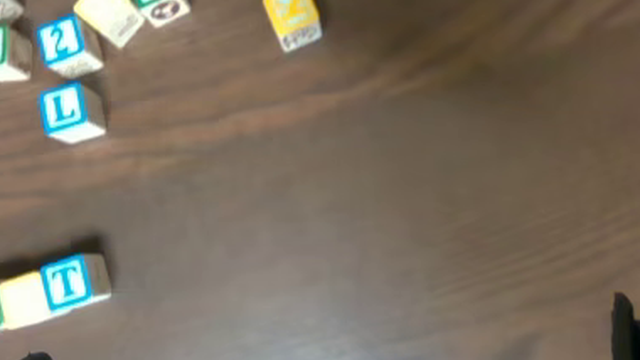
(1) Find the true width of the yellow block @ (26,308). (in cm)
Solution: 2.9
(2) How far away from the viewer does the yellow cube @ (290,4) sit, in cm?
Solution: 36.2
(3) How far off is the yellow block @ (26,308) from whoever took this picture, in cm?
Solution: 35.0
